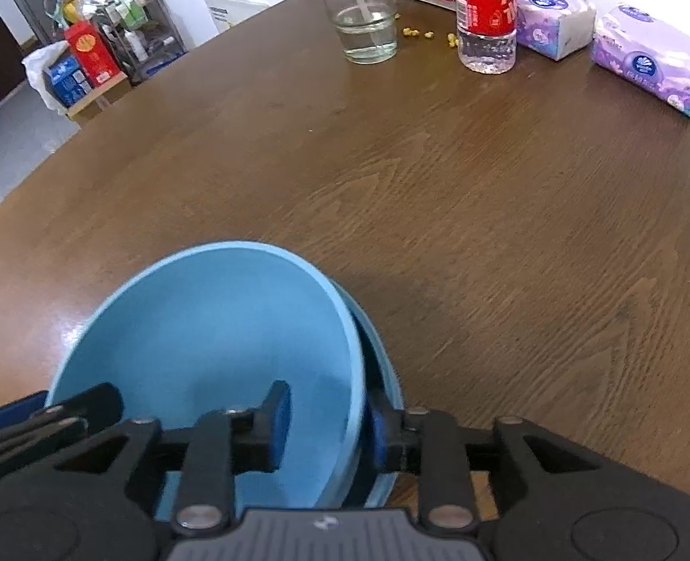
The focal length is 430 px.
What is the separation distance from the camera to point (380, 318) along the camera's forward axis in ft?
0.911

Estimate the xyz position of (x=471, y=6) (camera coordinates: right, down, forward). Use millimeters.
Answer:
(123, -262, 333)

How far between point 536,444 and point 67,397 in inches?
6.86

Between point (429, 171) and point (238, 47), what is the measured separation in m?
0.384

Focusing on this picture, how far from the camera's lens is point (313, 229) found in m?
0.327

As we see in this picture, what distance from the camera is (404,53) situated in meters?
0.443

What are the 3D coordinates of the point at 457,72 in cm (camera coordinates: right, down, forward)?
(12.1, -22.2, 40.6)

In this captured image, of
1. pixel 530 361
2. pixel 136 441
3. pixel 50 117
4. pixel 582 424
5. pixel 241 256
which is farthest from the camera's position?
pixel 50 117

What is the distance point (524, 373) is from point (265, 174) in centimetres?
27.0

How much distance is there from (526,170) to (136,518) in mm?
349

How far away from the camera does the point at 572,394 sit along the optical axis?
0.227 meters

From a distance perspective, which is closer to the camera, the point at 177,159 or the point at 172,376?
the point at 172,376

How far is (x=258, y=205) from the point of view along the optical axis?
35.2 cm

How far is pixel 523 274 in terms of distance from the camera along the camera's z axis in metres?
0.275

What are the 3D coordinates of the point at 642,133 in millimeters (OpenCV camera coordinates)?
(291, -144, 323)

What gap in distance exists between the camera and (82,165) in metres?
0.461

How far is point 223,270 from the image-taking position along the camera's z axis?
0.563ft

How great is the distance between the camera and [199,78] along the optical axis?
506 millimetres

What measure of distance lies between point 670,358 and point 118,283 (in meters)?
0.438

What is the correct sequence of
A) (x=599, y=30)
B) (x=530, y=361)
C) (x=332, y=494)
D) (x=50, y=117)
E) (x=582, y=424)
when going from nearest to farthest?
(x=332, y=494), (x=582, y=424), (x=530, y=361), (x=599, y=30), (x=50, y=117)

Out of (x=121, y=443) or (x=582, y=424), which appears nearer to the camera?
(x=121, y=443)

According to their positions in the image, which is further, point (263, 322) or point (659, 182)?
point (659, 182)

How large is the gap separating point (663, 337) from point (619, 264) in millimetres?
63
